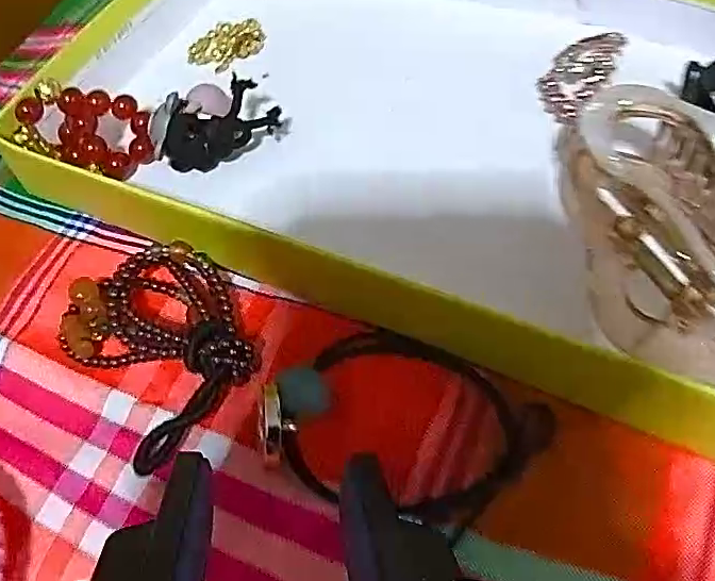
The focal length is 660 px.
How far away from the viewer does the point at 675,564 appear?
12.2 centimetres

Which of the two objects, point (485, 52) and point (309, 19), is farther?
point (309, 19)

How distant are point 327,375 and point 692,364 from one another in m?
0.087

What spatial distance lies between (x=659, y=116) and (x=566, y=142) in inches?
1.70

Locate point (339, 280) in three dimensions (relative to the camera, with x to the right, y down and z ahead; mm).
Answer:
(-4, -2, 151)

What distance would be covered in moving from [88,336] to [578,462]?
13.5cm

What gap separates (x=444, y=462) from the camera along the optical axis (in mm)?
145

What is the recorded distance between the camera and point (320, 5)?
253 mm

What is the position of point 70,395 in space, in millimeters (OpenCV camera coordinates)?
(-81, 30, 172)

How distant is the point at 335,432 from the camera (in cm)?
15.3

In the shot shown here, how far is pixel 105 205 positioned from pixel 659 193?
0.505 ft

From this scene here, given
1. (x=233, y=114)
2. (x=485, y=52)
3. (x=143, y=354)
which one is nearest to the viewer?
(x=143, y=354)

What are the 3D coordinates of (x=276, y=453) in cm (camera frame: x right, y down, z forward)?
(-1.9, 3.8, 14.9)

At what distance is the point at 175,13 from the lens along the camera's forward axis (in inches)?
10.24

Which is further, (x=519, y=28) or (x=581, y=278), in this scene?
(x=519, y=28)

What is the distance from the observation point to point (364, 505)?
10.3cm

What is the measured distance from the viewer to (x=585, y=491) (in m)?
0.136

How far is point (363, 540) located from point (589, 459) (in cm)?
6.7

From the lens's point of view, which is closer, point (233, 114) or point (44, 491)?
point (44, 491)

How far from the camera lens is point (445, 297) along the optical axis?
0.133 m

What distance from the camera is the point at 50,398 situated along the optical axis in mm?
172

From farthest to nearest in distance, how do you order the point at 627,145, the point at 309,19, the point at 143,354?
the point at 309,19, the point at 143,354, the point at 627,145

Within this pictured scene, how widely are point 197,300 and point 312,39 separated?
0.400 feet
